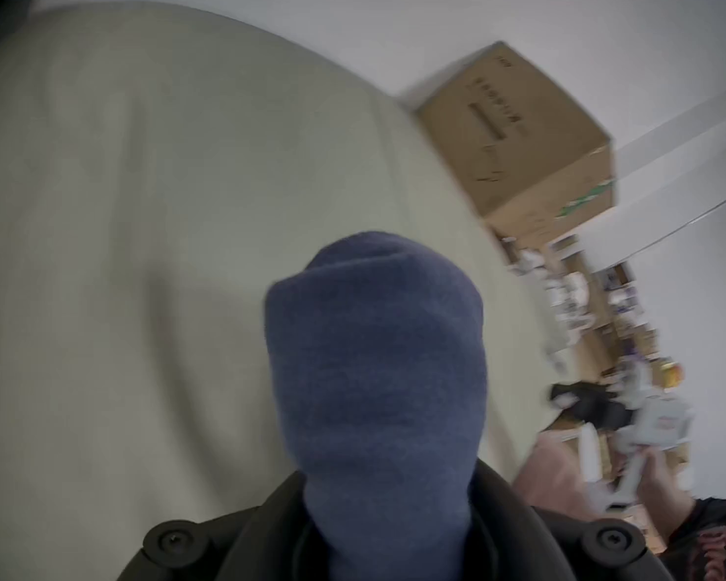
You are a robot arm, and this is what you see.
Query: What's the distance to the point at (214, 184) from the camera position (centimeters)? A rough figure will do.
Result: 26 centimeters
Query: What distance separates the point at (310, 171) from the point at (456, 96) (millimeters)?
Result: 875 millimeters
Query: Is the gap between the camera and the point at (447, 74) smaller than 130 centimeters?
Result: Yes
